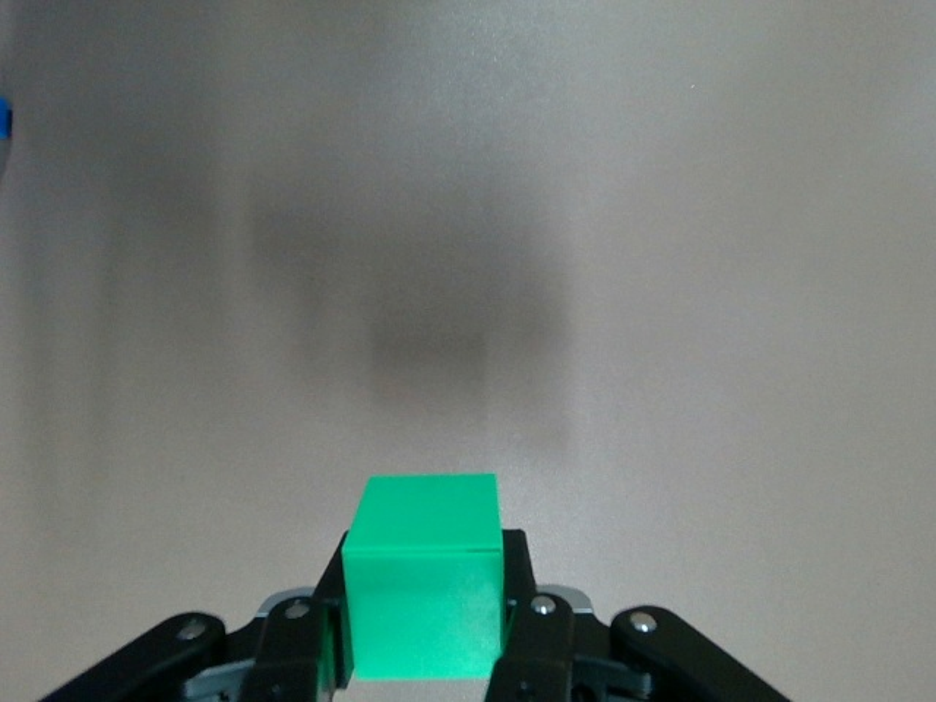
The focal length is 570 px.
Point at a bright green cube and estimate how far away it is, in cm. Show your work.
Position in the image: (424, 544)
Edge pixels: (346, 579), (502, 575)
Span in the image = √((502 − 346)² + (579 − 575)²) = 156 px
Real span ≈ 3.4 cm
Distance from the camera = focal length × real span / span in the image = 570 × 3.4 / 156 = 12.4 cm
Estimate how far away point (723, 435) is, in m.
0.26
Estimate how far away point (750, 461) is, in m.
0.26
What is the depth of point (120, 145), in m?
0.26
